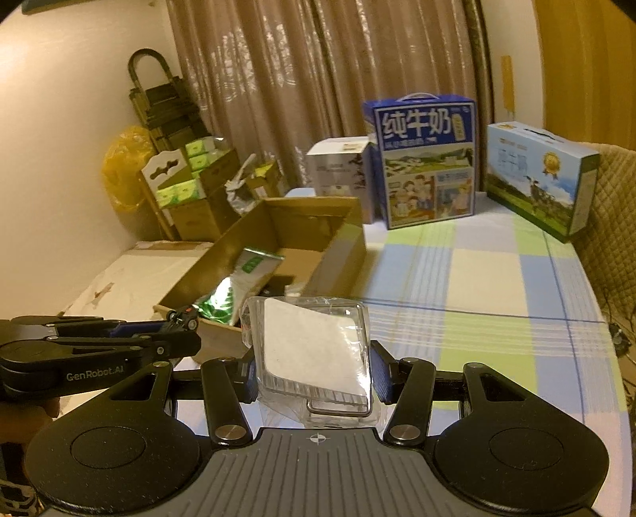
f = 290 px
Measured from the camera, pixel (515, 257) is 0.49 m away.
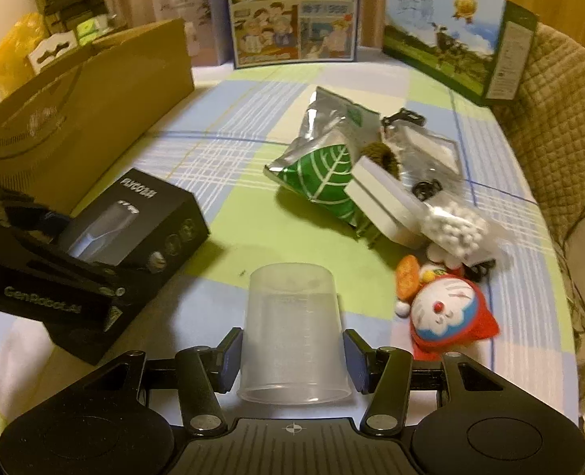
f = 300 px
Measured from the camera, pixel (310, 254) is 0.21 m away.
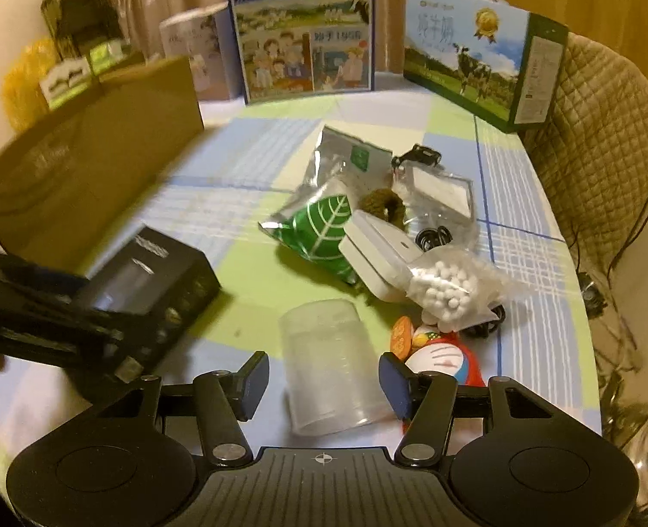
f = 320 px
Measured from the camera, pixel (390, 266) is 0.17 m away.
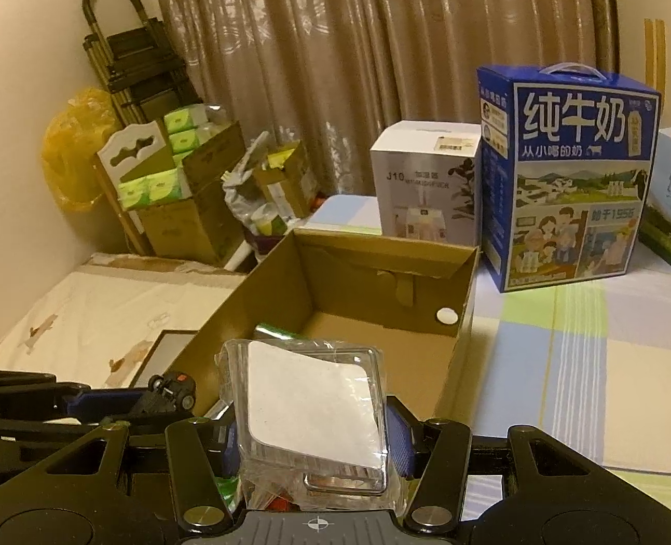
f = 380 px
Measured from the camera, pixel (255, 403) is 0.12 m away.
